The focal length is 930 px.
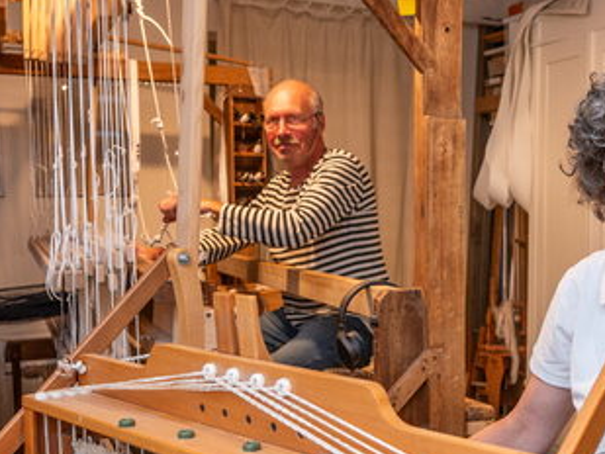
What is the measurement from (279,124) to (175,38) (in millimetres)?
2453

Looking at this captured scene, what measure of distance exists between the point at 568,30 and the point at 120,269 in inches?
127

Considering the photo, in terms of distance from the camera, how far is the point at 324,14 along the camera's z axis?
5462 millimetres

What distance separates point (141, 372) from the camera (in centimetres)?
144

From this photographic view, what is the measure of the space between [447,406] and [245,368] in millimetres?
1083

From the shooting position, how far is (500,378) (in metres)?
5.15

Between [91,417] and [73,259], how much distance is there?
93 centimetres

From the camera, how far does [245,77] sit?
409 cm

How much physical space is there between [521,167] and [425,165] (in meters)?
2.92

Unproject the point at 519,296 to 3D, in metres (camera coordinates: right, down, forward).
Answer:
(1.27, 0.41, 5.32)

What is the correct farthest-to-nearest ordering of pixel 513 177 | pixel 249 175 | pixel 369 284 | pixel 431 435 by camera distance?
pixel 513 177
pixel 249 175
pixel 369 284
pixel 431 435

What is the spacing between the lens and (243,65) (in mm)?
4371

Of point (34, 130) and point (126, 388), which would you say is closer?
point (126, 388)

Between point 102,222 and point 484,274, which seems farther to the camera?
point 484,274

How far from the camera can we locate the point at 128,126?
2223 millimetres

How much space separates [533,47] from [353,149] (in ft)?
3.93

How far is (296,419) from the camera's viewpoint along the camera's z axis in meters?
1.09

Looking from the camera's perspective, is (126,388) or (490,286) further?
(490,286)

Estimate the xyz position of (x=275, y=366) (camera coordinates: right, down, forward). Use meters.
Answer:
(-0.03, 0.18, 1.20)

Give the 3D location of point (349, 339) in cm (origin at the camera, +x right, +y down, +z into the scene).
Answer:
(12, 27, 224)

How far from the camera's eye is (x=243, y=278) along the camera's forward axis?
3034 mm

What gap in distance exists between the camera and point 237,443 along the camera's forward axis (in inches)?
44.8

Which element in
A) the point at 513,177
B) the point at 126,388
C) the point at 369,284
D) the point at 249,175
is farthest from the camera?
the point at 513,177
